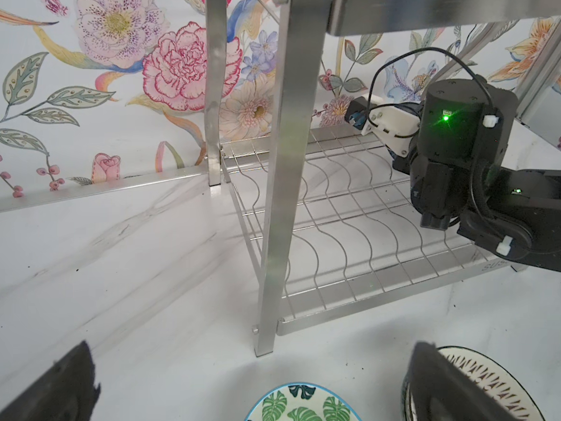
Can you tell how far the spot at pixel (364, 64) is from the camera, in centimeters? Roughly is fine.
Somewhere near 60 centimeters.

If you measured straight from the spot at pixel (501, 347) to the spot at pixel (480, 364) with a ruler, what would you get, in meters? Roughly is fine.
Around 0.11 meters.

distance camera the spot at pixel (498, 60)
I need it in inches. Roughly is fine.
Approximately 28 inches.

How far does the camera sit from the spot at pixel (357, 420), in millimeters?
It's about 301 millimeters away.

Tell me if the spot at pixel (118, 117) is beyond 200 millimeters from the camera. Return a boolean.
true

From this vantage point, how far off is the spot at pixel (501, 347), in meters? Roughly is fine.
It's about 0.42 meters away.

